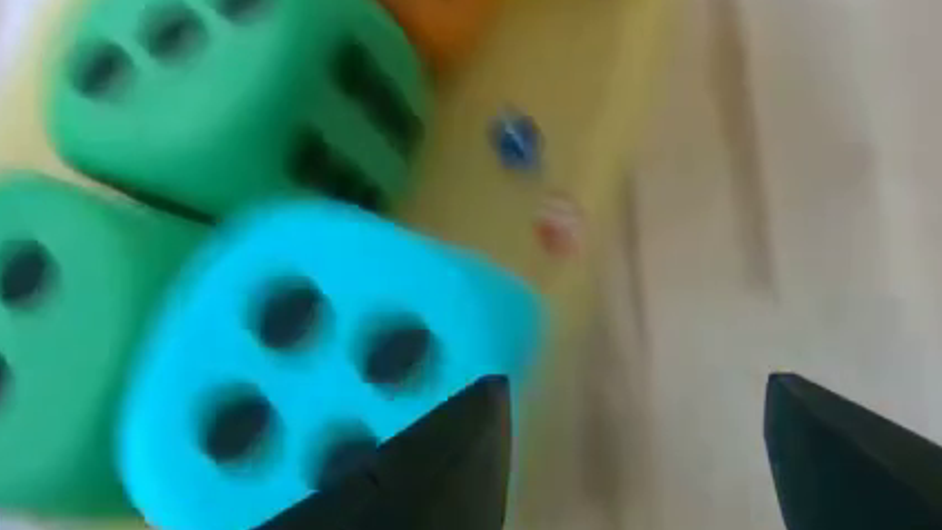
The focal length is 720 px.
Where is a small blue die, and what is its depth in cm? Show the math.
Pixel: (332, 321)
Edges: (119, 441), (471, 255)
Span in pixels = sqrt((471 - 119)^2 + (441 - 255)^2) = 398 px
Actual span: about 8.4 cm
Distance from the camera = focal length * actual span / span in pixels = 720 * 8.4 / 398 = 15.2 cm
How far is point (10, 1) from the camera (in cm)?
31.0
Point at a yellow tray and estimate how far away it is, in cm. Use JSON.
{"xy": [564, 65], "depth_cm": 26.5}
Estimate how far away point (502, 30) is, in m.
0.272
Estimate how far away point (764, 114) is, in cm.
25.2
